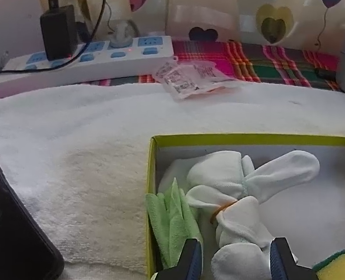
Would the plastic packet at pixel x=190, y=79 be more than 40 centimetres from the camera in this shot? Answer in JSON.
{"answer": false}

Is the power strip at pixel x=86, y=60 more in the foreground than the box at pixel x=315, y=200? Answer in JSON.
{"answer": false}

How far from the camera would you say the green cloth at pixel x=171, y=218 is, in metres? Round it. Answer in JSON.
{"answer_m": 0.14}

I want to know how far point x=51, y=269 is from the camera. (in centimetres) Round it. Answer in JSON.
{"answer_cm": 14}

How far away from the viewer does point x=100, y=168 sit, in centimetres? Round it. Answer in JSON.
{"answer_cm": 20}

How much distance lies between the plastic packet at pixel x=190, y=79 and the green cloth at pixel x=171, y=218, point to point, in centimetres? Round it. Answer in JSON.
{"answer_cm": 19}

